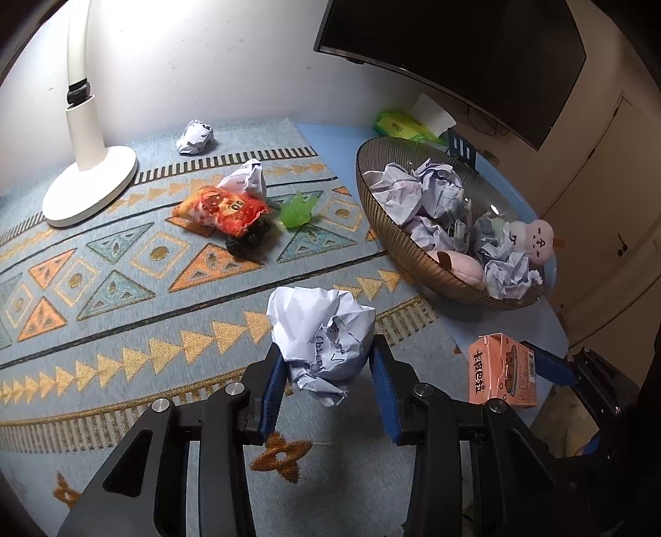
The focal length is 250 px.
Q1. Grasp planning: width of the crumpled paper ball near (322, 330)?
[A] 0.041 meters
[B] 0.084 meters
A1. [A]

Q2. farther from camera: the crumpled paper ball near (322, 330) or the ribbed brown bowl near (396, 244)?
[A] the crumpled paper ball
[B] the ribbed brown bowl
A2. [B]

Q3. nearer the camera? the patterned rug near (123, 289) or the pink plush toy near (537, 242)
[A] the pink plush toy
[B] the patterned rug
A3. [B]

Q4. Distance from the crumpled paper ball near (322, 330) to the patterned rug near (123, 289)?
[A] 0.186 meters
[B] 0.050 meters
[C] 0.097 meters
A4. [A]

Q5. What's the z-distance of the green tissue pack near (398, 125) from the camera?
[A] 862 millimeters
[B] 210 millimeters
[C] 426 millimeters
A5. [C]

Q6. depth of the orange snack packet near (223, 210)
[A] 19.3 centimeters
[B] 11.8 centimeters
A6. [A]

